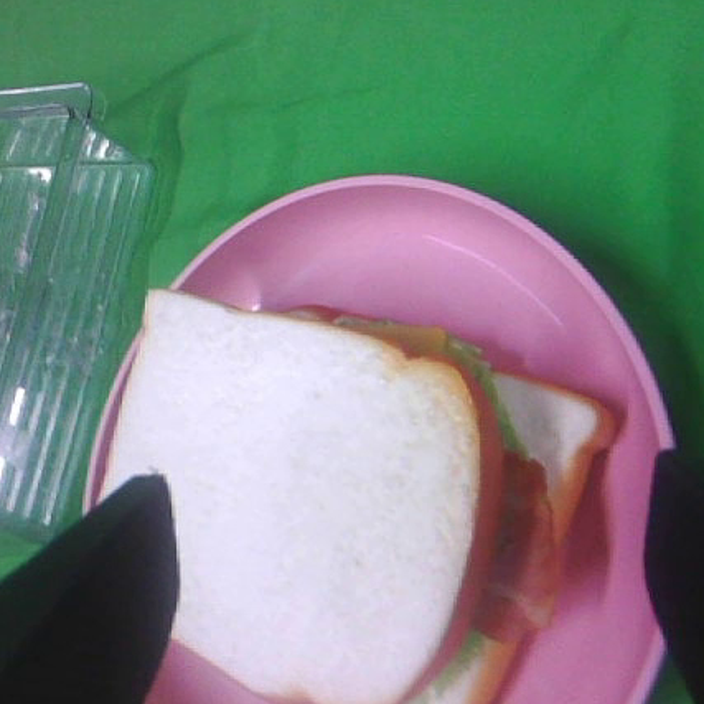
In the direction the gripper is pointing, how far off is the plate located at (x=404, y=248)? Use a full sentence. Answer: Ignoring sideways offset, the plate located at (x=404, y=248) is ahead of the fingertips along the gripper's pointing direction by 6.9 inches.
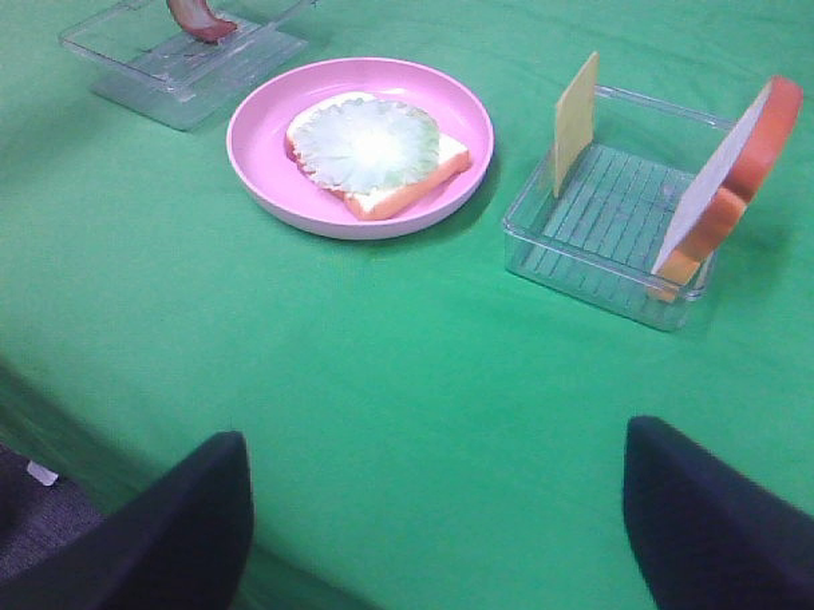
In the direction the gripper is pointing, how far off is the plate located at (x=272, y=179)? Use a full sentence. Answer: Ignoring sideways offset, the plate located at (x=272, y=179) is ahead of the fingertips along the gripper's pointing direction by 16.2 inches.
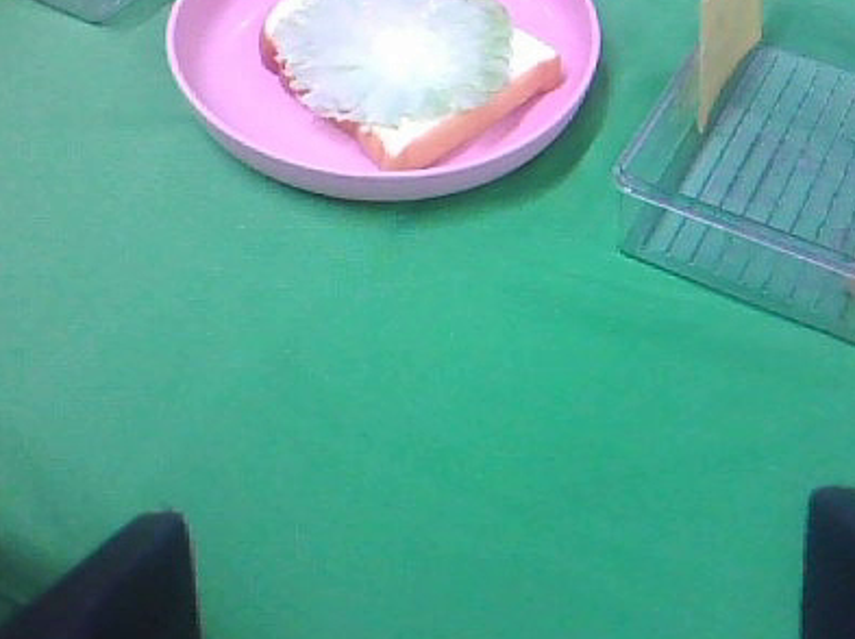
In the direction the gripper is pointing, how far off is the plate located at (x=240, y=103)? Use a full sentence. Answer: Ignoring sideways offset, the plate located at (x=240, y=103) is ahead of the fingertips along the gripper's pointing direction by 16.2 inches.
